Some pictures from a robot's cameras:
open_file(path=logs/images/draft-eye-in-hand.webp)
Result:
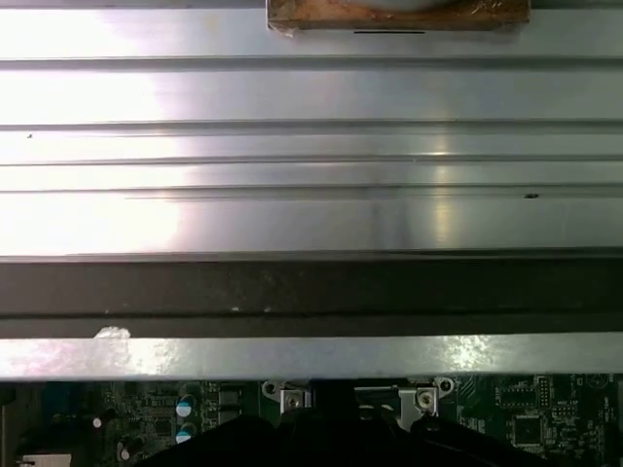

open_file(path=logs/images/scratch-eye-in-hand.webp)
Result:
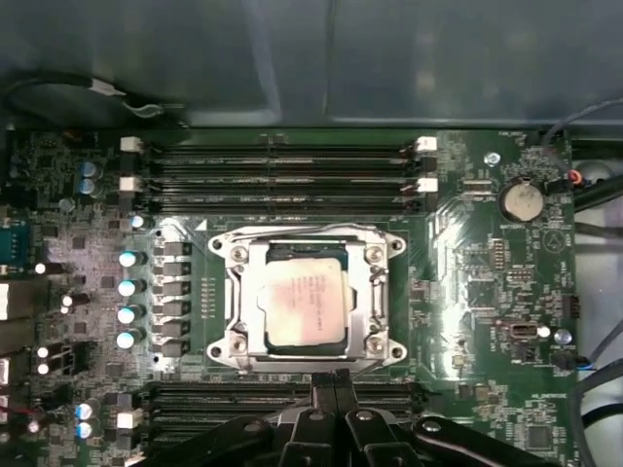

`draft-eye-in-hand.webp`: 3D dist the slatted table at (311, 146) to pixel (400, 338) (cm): 19.2
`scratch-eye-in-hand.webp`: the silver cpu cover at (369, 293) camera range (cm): 19.6
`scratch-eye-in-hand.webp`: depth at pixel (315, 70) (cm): 14.8
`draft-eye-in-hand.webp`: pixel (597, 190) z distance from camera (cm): 24.3
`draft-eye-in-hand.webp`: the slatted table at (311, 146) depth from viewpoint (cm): 23.7
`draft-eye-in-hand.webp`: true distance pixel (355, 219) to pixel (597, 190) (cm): 15.5
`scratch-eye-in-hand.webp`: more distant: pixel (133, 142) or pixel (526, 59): pixel (133, 142)
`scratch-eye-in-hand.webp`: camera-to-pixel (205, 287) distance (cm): 20.3
